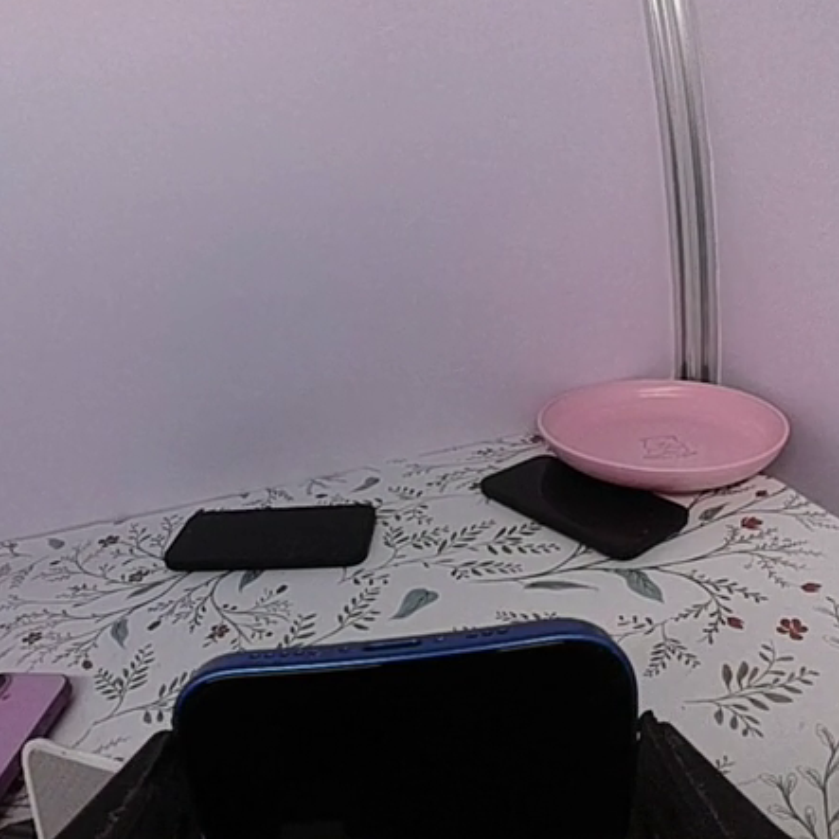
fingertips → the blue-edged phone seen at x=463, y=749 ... 0.9 centimeters
